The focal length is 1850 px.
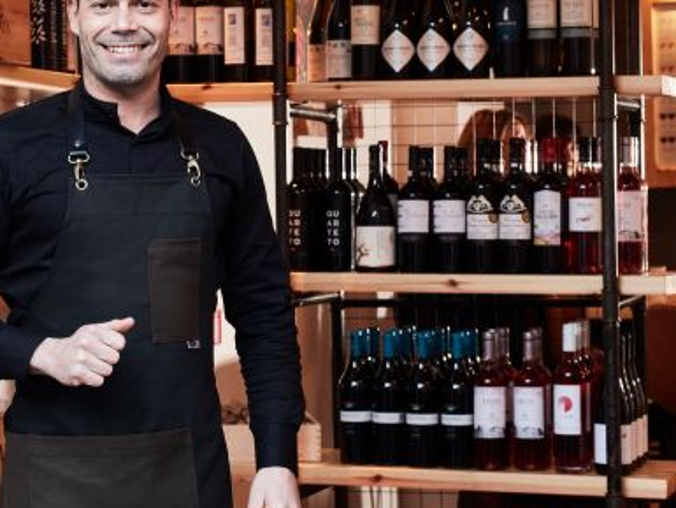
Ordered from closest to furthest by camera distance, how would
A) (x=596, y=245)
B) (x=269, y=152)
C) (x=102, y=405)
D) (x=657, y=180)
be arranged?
1. (x=102, y=405)
2. (x=596, y=245)
3. (x=269, y=152)
4. (x=657, y=180)

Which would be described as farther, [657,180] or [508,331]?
[657,180]

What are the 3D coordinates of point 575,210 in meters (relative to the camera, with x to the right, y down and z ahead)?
(0.49, -0.09, 3.92)

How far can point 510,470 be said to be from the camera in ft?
13.1

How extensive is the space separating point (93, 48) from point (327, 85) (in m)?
1.59

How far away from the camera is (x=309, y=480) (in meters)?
4.09

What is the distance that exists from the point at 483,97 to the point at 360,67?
0.29m

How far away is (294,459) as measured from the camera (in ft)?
8.82

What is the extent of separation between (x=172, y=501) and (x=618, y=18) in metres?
5.70

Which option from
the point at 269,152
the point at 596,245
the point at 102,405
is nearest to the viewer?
the point at 102,405

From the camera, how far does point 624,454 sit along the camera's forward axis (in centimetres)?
393

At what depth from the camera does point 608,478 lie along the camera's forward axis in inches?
153

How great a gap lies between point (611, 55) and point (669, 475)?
886 mm

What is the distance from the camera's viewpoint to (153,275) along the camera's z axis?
8.41ft

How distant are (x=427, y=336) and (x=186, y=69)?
825 mm

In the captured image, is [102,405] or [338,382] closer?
[102,405]

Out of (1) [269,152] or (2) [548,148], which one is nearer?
(2) [548,148]

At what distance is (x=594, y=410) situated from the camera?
3978 millimetres

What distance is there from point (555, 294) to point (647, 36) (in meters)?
5.56

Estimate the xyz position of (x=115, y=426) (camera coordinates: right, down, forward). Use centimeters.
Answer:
(-31, 24, 255)

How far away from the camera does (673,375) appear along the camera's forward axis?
5.40m

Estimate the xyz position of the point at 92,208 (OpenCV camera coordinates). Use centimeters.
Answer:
(-34, -6, 256)

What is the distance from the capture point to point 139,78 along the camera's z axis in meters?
2.52
